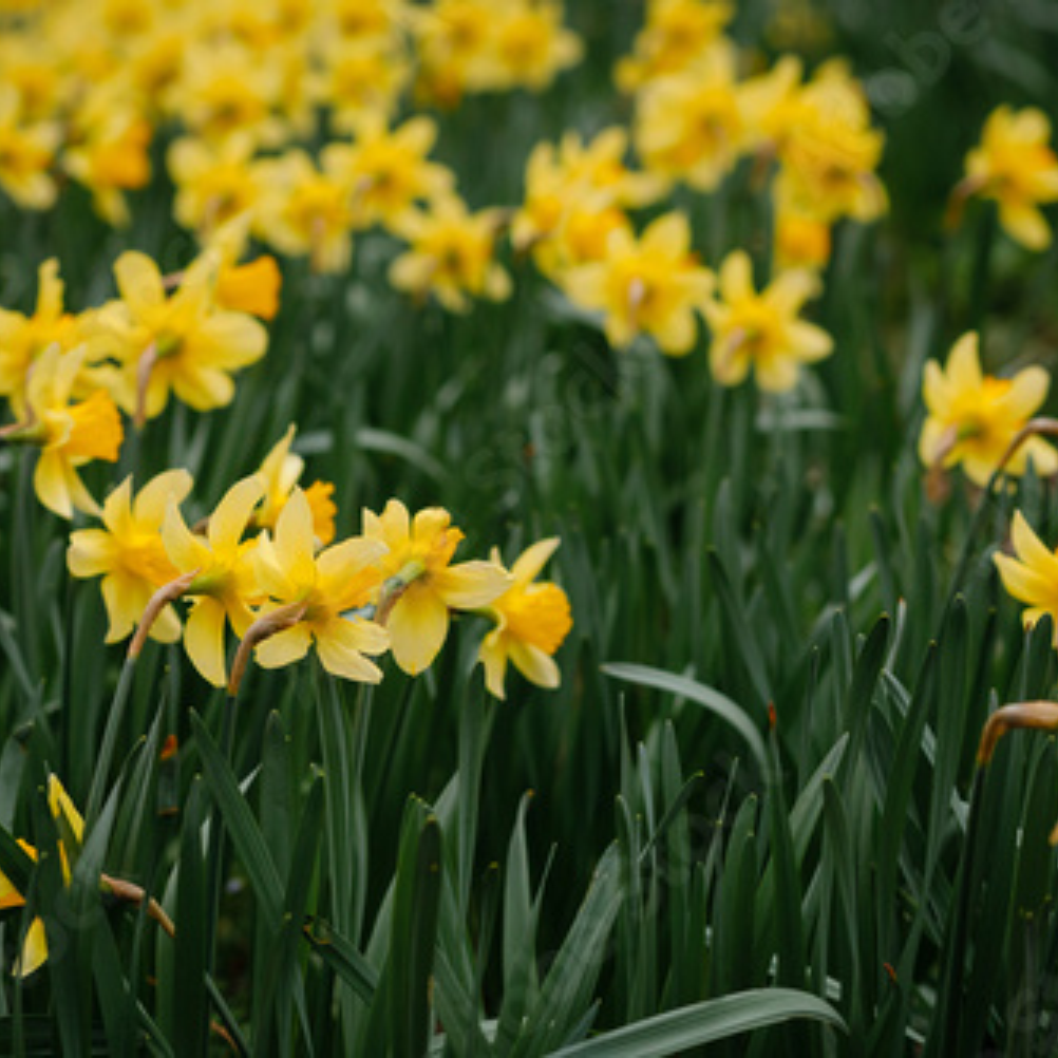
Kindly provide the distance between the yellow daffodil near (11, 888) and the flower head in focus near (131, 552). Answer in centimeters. 15.0 centimetres
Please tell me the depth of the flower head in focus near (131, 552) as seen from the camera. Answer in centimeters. 92.8 centimetres
